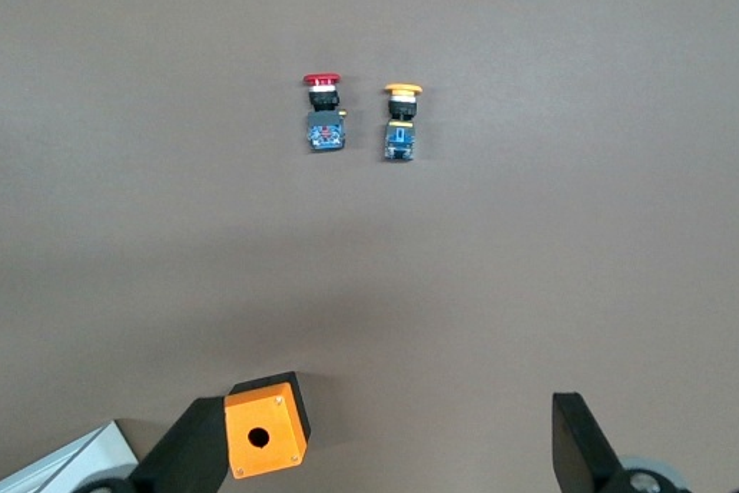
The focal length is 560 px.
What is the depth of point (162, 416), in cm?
62.3
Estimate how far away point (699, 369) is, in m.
0.636
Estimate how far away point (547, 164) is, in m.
0.606
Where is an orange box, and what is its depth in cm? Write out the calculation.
Pixel: (268, 424)
Edge pixels: (253, 391), (272, 472)
Size in the image = √((272 − 253)² + (472 − 391)²) = 83 px
Physical size ≈ 8.4 cm
Depth = focal length × physical size ÷ size in the image = 560 × 8.4 ÷ 83 = 56.7 cm
